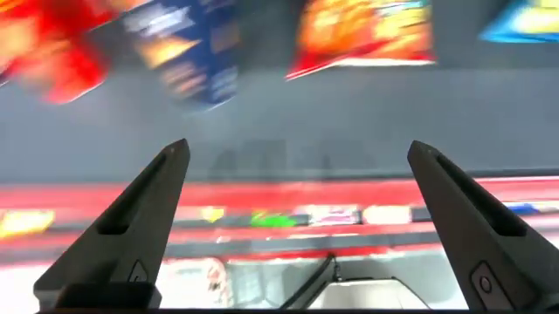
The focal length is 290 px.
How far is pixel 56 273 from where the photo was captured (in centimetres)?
6.8

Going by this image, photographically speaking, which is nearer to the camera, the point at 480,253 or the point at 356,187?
the point at 480,253

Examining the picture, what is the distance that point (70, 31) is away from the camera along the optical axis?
26.8cm

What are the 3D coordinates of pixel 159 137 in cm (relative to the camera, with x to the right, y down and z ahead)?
(-13.1, -2.6, 31.0)

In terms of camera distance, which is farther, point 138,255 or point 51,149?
point 51,149

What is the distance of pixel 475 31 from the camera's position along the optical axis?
38.3cm

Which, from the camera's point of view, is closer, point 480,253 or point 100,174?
point 480,253

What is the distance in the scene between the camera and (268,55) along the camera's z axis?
1.164 ft

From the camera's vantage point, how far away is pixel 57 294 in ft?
0.208

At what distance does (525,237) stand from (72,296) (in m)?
0.113

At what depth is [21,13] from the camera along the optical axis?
0.744 ft

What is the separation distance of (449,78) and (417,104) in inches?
2.39

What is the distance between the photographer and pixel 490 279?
7.8 centimetres

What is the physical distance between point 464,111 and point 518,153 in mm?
73

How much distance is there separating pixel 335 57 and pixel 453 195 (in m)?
0.270

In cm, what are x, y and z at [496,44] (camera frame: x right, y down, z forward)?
(28.4, -15.4, 37.6)

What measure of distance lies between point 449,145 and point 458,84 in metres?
0.088

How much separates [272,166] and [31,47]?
24.0cm

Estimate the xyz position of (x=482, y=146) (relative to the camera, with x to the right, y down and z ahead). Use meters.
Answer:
(0.228, -0.016, 0.323)

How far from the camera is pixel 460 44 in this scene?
375 millimetres

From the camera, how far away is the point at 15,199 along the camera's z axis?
0.928ft
